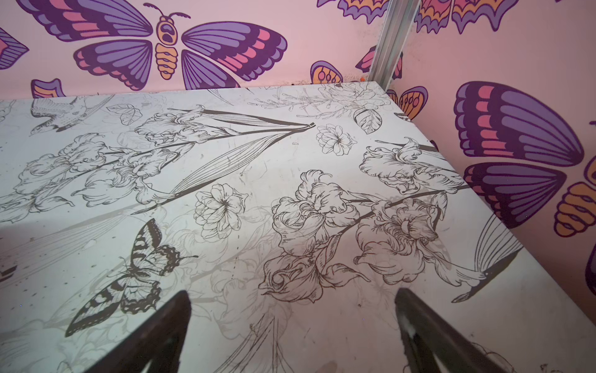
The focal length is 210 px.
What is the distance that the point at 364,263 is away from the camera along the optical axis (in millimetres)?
191

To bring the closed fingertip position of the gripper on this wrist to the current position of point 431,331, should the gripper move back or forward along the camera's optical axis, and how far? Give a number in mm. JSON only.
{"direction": "back", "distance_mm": 23}

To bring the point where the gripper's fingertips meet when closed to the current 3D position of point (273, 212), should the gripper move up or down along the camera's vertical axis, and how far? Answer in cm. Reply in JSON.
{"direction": "up", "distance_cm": 2.3}

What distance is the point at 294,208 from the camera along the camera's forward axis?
22.6 centimetres

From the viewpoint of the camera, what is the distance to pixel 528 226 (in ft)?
0.792

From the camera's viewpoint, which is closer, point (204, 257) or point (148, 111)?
point (204, 257)

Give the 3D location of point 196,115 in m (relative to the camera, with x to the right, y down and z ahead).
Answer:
(-0.150, -0.099, 0.322)

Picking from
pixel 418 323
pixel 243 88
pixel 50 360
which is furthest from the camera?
pixel 243 88

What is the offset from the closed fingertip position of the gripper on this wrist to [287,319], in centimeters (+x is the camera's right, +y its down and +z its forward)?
(-0.5, 4.6, 6.6)

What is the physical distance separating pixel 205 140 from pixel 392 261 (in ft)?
0.858

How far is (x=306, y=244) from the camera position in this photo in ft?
0.656

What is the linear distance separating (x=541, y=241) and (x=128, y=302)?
41.0cm

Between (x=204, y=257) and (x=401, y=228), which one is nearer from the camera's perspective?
(x=204, y=257)

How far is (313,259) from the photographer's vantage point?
0.192m

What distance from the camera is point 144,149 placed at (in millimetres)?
270

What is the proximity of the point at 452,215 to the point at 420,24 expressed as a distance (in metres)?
0.314

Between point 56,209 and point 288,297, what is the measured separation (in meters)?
0.245

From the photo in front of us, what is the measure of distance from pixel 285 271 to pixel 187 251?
0.296 ft

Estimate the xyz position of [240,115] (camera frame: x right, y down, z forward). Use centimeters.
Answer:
(-8.4, -10.1, 32.8)

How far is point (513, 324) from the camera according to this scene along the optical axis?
0.544ft

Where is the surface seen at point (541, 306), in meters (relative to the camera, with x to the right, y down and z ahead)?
(0.208, 0.095, 0.175)

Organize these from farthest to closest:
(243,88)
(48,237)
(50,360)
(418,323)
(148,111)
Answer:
(243,88) → (148,111) → (48,237) → (50,360) → (418,323)

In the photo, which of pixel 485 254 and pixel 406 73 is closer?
pixel 485 254

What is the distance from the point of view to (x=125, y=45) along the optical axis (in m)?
0.334

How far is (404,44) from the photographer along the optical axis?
0.391 metres

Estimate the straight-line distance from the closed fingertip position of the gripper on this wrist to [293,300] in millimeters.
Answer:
83

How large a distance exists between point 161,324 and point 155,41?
1.359 feet
